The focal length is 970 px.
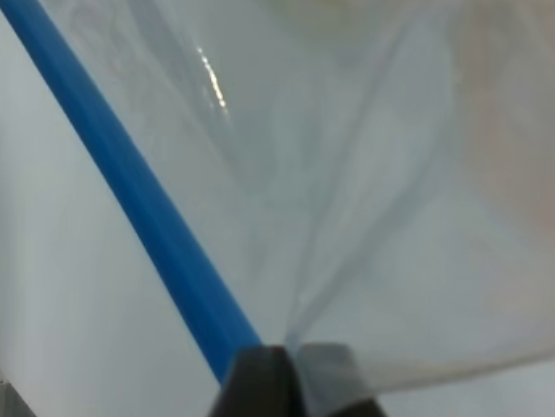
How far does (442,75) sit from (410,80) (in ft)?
0.036

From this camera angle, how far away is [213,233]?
33.4 cm

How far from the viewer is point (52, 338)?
43.0cm

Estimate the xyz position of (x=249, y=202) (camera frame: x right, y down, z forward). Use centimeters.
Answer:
(-0.9, -0.2, 31.8)

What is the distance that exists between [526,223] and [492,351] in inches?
1.34

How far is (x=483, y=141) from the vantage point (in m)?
0.247

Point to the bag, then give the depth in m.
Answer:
(421, 131), 0.262 m

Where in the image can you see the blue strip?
[108,147]

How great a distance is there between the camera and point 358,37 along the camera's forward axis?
27.8 centimetres

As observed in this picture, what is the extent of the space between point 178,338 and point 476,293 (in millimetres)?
140

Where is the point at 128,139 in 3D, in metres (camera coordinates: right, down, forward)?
(-0.057, -0.026, 0.370)

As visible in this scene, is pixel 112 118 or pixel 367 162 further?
pixel 112 118

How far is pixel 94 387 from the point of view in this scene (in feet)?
1.326

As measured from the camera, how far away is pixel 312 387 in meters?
0.106

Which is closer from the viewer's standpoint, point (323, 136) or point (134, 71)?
point (323, 136)

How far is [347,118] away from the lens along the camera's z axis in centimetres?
28.2

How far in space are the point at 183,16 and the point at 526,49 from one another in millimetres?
142

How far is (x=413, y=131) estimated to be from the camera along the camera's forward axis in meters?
0.264

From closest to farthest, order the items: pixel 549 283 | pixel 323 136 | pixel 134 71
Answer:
pixel 549 283 → pixel 323 136 → pixel 134 71
